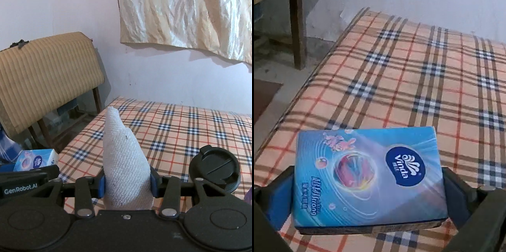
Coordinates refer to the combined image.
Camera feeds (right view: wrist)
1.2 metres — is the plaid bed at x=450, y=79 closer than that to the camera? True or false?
True
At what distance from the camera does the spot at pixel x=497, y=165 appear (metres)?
0.359 metres or so.
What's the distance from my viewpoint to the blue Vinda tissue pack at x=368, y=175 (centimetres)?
It's roughly 12.6 centimetres from the lens.
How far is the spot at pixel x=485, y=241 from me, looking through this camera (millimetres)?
That's 69 millimetres.
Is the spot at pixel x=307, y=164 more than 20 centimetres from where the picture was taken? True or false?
False
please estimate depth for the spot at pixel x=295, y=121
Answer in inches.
Looks like 14.7 inches.
